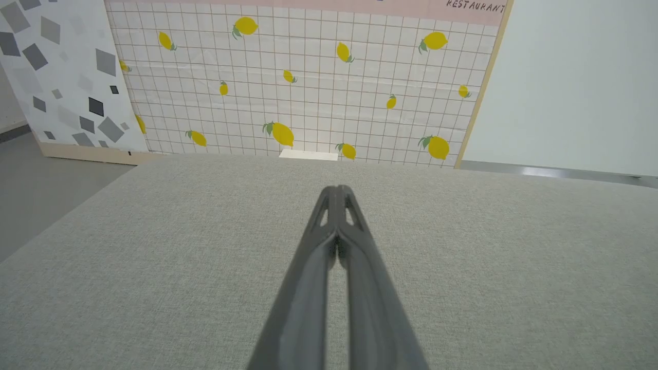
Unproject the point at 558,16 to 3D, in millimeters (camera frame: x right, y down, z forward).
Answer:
(814, -556, 829)

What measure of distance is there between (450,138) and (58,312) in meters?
1.011

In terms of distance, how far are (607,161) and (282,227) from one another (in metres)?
1.558

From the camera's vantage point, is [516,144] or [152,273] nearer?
[152,273]

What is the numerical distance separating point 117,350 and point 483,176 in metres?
0.515

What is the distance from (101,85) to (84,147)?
34.1 centimetres

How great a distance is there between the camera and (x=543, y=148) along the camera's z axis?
1.077 metres

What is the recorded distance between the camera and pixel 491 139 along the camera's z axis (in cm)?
107.4

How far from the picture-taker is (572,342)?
0.188 metres

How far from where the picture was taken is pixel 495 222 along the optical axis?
1.022ft

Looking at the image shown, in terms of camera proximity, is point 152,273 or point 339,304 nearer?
point 339,304

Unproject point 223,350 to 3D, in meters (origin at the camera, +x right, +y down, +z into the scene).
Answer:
(-0.074, 0.128, 0.179)

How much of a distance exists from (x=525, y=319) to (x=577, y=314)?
5.3 cm

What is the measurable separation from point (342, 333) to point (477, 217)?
231 millimetres

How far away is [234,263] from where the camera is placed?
243mm

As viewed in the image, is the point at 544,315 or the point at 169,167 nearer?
the point at 544,315

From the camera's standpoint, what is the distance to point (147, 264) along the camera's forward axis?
24.1 cm

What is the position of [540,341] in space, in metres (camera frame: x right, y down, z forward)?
(0.170, 0.133, 0.189)

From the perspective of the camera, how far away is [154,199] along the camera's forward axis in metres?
0.336

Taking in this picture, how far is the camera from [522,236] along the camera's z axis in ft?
0.953

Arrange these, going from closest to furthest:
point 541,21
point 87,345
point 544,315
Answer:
point 87,345 → point 544,315 → point 541,21

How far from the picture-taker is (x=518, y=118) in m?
1.019

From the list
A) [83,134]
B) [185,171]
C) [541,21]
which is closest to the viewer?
[185,171]
